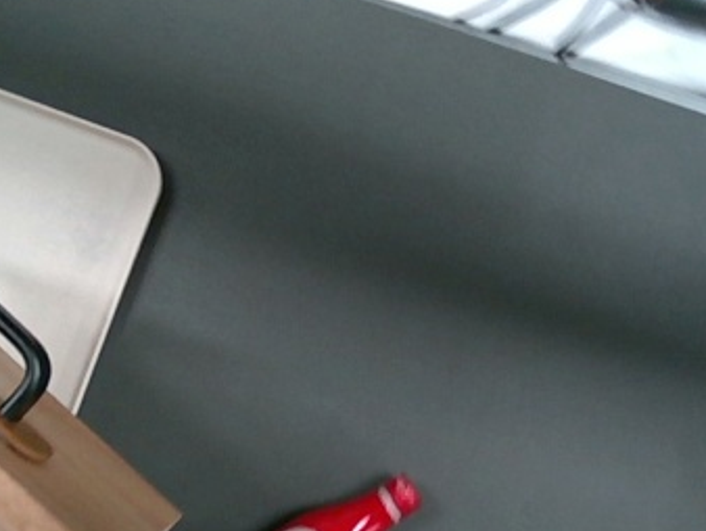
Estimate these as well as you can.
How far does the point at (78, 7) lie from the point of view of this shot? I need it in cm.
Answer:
I'd say 62.0cm.
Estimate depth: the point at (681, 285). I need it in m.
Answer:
0.608m, roughly.
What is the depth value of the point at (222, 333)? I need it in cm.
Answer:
Maybe 59.6cm.
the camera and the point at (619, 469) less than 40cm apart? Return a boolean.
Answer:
False
